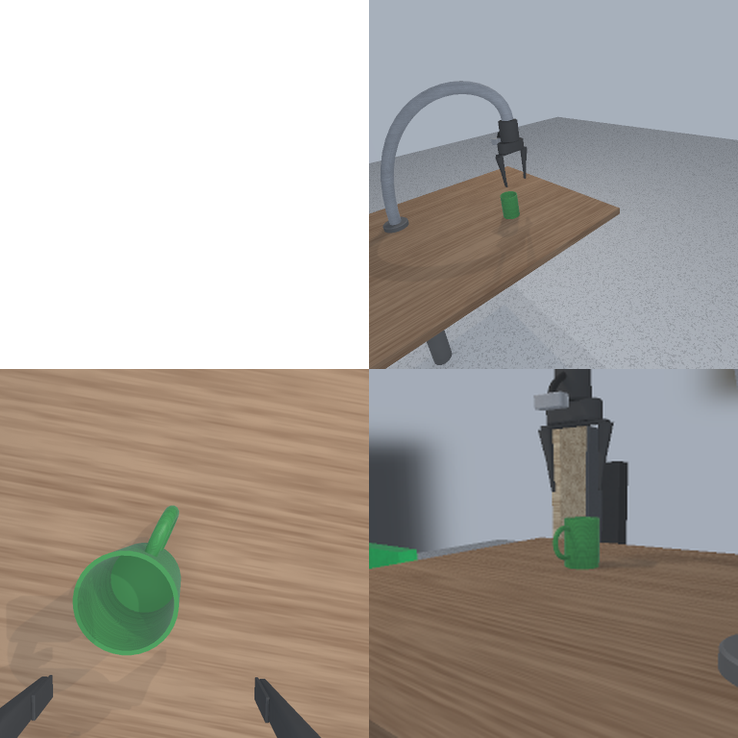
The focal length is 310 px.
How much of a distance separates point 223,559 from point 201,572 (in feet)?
0.076

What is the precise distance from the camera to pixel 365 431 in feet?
0.900

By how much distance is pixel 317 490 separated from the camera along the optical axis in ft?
0.915

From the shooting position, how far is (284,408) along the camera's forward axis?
27.3cm

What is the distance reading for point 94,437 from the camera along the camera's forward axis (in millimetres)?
275

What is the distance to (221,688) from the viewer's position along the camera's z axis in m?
0.295

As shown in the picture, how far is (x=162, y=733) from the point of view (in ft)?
0.983

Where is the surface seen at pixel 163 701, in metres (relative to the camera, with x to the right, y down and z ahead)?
(-0.020, 0.141, 0.297)

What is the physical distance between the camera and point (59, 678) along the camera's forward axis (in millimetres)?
295

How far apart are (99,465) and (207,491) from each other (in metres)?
0.099

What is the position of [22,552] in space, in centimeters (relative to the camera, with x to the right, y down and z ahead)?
(-15.0, 0.0, 28.5)

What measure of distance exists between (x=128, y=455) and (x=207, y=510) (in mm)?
86

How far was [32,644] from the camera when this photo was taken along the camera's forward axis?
29.2 cm

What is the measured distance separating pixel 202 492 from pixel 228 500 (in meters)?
0.025

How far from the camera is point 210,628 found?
290mm

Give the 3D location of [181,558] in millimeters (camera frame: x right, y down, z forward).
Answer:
(-3, 5, 285)

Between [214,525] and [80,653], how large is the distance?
174mm

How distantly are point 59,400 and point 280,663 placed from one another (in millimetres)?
312
